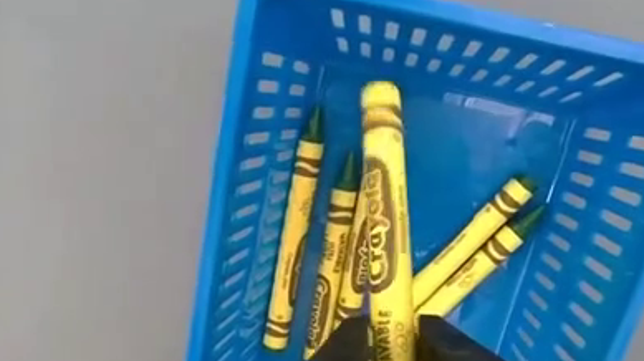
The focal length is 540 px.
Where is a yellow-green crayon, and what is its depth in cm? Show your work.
Position in the image: (310, 146)
Edge pixels: (273, 348), (317, 107)
Size in the image = sqrt((317 - 273)**2 + (348 - 107)**2) = 245 px
Physical size ~ 8.8 cm
Distance = focal length * physical size / size in the image = 540 * 8.8 / 245 = 19.4 cm
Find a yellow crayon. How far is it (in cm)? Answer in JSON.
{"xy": [512, 196], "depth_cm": 17.5}
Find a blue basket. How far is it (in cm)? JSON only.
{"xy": [575, 108], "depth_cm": 16.8}
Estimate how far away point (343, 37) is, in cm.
15.0
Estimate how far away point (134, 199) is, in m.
0.202
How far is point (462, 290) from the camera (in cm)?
18.6
